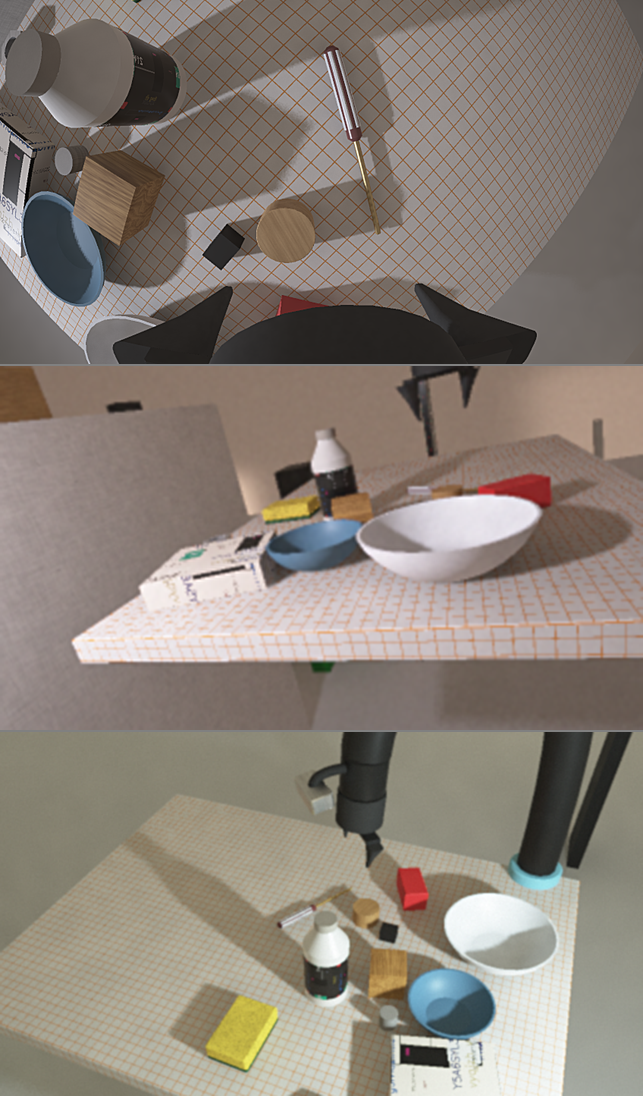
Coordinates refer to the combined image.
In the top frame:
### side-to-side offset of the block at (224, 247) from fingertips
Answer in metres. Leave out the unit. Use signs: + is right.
-0.072

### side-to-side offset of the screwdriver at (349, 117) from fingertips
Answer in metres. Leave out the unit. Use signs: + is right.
+0.024

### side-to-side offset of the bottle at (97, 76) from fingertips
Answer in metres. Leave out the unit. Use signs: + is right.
-0.110

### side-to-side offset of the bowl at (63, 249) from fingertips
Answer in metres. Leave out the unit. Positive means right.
-0.268

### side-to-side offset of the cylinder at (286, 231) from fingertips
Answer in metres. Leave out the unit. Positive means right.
-0.023

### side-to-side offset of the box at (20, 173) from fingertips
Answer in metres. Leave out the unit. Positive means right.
-0.286

